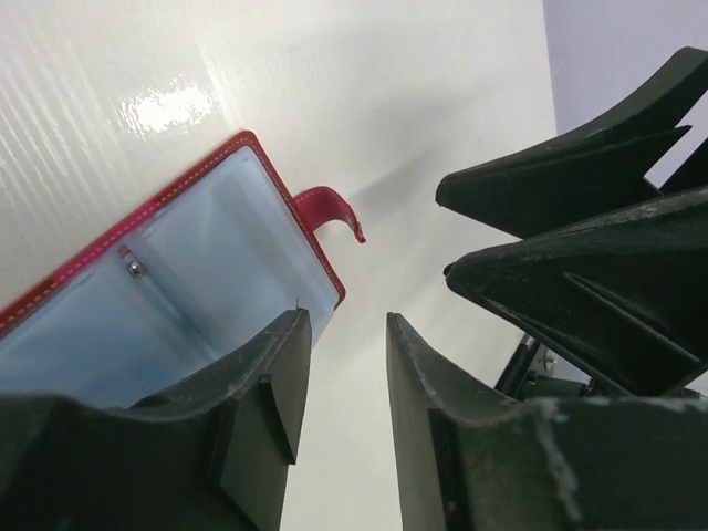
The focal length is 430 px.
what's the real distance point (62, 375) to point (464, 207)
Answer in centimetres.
approx. 17.2 cm
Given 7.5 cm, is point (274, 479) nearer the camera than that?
no
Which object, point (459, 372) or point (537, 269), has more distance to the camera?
point (537, 269)
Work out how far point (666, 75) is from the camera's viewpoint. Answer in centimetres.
approx. 17.9 cm
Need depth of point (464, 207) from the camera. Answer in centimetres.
approx. 20.5 cm
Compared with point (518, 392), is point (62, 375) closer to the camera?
yes
